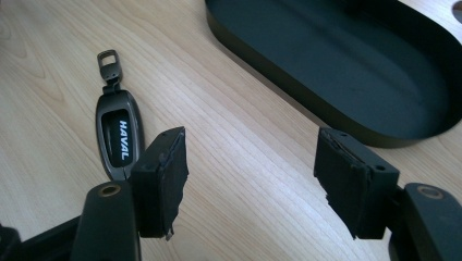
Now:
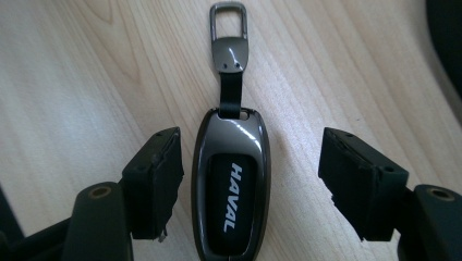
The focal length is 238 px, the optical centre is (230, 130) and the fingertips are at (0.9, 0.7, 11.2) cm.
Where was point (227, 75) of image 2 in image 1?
[109, 80]
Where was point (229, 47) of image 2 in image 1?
[108, 68]
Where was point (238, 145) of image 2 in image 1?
[116, 105]
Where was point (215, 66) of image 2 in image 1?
[104, 80]
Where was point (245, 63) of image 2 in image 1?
[118, 72]
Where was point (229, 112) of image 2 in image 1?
[109, 93]
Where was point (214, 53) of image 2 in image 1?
[101, 73]
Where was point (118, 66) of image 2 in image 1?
[50, 97]
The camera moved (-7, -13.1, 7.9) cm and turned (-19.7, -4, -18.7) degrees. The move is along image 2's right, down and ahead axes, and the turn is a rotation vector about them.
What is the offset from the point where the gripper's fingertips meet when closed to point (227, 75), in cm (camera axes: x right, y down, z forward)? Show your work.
Same point in image 1: (109, 80)
Lens distortion: small
With the camera's turn undone = (109, 80) rotated by (19.7, 4, 18.7) degrees = (150, -53)
Shift in y = -53 − 75 = -128 px
Pixels from centre = -53 − 130 = -183 px
Depth = (focal length × move down − pixels from centre × move ahead) ÷ shift = (238 × (-13.1) − (-183) × 7.9) ÷ (-128) = (-3117.8 − (-1445.7)) ÷ (-128) = -1672.1 ÷ (-128) = 13.1 cm
Right of the camera = (x − centre x) × depth ÷ focal length = (227 − 230) × 13.1 ÷ 238 = -0.2 cm
Down from the camera = (y − centre y) × depth ÷ focal length = (75 − 130) × 13.1 ÷ 238 = -3.0 cm
Offset = (right, down, depth) − fingertips = (-0.2, -3.0, 13.1) − (0.9, 0.7, 11.2) = (-1.1, -3.7, 1.9) cm
Between the fingers? no
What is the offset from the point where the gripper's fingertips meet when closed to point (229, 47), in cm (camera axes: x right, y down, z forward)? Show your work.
Same point in image 1: (108, 68)
Lens distortion: small
With the camera's turn undone = (108, 68) rotated by (19.7, 4, 18.7) degrees = (151, -70)
Shift in y = -70 − 47 = -117 px
Pixels from centre = -70 − 130 = -200 px
Depth = (focal length × move down − pixels from centre × move ahead) ÷ shift = (238 × (-13.1) − (-200) × 7.9) ÷ (-117) = (-3117.8 − (-1580)) ÷ (-117) = -1537.8 ÷ (-117) = 13.1 cm
Right of the camera = (x − centre x) × depth ÷ focal length = (229 − 230) × 13.1 ÷ 238 = -0.1 cm
Down from the camera = (y − centre y) × depth ÷ focal length = (47 − 130) × 13.1 ÷ 238 = -4.6 cm
Offset = (right, down, depth) − fingertips = (-0.1, -4.6, 13.1) − (0.9, 0.7, 11.2) = (-1.0, -5.3, 1.9) cm
Between the fingers? no
